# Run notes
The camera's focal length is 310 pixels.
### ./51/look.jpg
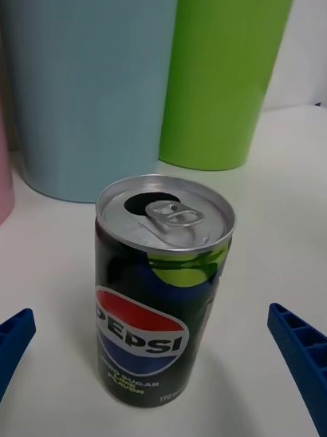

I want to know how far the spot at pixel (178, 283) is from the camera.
4.1 inches

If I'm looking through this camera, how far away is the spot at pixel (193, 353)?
5.6 inches

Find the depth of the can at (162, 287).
4.1 inches

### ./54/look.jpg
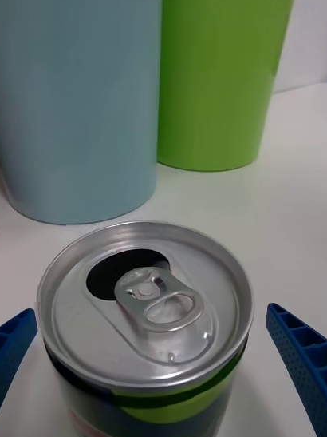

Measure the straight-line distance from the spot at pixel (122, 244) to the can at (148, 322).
1.2 inches

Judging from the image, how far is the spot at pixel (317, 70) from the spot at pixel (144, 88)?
23.8 inches

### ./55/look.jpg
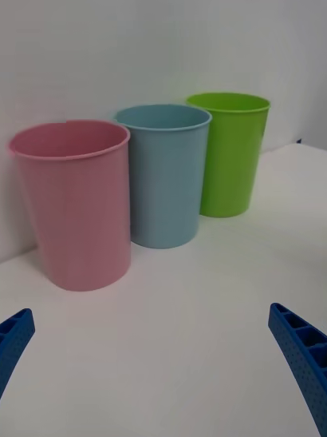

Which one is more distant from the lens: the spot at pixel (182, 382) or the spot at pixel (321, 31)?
The spot at pixel (321, 31)

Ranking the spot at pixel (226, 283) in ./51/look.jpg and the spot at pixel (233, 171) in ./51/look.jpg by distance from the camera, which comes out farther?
The spot at pixel (233, 171) in ./51/look.jpg

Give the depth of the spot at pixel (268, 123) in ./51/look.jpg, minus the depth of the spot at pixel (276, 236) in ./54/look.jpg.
13.9 inches

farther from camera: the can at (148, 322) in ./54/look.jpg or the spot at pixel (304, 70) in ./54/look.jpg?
The spot at pixel (304, 70) in ./54/look.jpg

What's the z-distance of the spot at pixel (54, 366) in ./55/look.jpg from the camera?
14.8 inches

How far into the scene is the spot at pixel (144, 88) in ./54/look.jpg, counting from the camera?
9.5 inches

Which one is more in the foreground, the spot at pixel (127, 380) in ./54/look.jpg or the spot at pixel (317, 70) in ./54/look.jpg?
The spot at pixel (127, 380) in ./54/look.jpg

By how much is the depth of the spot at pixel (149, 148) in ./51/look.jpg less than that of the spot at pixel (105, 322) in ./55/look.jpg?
4.8 inches

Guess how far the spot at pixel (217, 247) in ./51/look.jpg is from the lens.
4.2 inches

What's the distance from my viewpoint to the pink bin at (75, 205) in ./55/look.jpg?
15.9 inches

